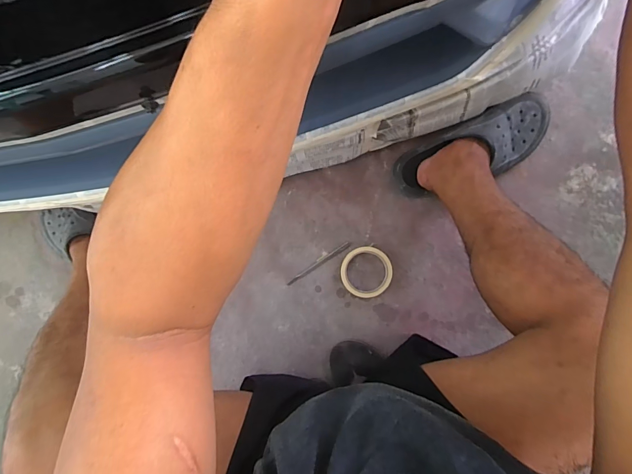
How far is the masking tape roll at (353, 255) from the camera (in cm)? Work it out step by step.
Edge pixels: (339, 272), (393, 272)
True span across the view ≈ 10.3 cm
Span in the image = 393 - 339 = 54 px
Focal length ≈ 360 px
Distance = focal length × true span / span in the image = 360 × 10.3 / 54 = 68.7 cm
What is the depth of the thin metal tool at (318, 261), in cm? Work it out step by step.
Edge pixels: (286, 284), (349, 242)
True span across the view ≈ 15.0 cm
Span in the image = √((349 - 286)² + (284 - 242)²) = 76 px
Distance = focal length × true span / span in the image = 360 × 15.0 / 76 = 71.1 cm
